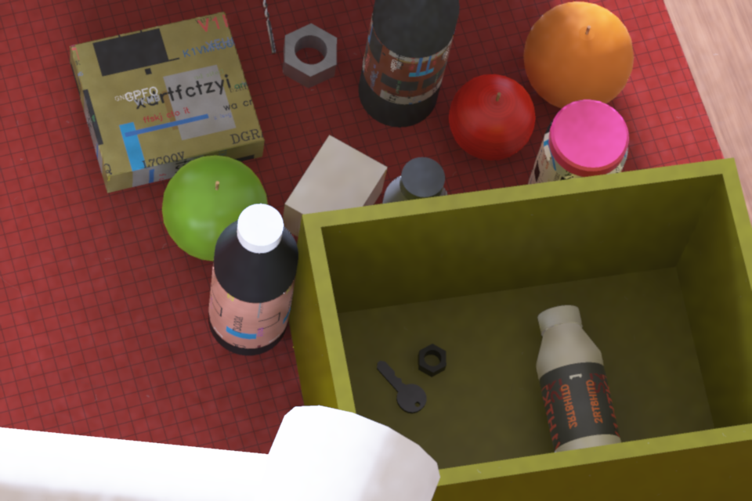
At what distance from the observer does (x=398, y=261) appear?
1.920m

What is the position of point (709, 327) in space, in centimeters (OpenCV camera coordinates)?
(23.7, 5.5, 196.4)

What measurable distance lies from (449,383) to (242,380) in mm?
148

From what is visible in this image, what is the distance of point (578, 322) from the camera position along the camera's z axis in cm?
197.1

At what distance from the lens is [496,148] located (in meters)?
2.016

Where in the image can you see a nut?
[316, 42]

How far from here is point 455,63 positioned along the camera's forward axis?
2.084 m

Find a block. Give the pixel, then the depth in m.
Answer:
(334, 183), 1.989 m

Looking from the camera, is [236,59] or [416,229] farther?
[236,59]

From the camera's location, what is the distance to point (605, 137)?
1950 mm

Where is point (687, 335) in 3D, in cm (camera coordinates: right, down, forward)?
(22.7, 6.2, 201.2)

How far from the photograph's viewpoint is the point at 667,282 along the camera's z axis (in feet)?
6.650

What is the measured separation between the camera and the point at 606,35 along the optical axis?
79.60 inches

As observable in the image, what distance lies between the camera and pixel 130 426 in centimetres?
194.9

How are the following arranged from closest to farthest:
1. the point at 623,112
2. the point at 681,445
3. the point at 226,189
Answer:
1. the point at 681,445
2. the point at 226,189
3. the point at 623,112

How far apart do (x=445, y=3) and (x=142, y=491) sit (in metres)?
0.470

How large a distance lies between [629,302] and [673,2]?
1204 millimetres

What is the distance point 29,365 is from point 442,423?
11.67 inches

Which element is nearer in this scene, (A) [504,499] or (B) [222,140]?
(A) [504,499]
